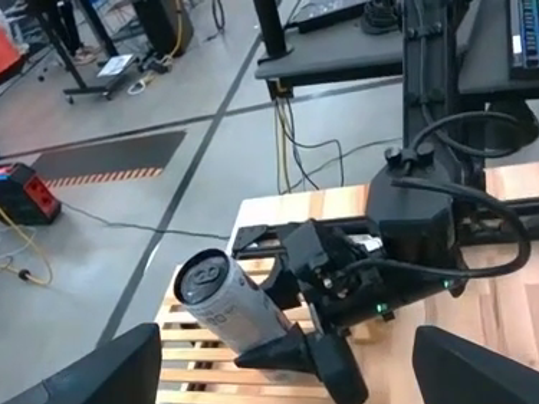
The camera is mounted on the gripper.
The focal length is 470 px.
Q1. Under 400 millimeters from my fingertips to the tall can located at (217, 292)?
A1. Yep

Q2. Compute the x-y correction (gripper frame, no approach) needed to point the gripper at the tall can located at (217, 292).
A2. Left 33 millimeters, then down 95 millimeters

